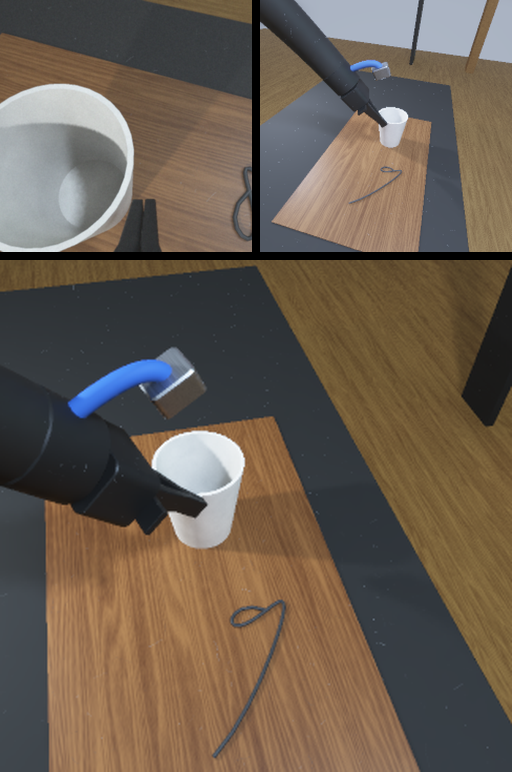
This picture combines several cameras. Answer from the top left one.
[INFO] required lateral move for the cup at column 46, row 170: Left
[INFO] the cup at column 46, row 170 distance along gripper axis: 77 millimeters
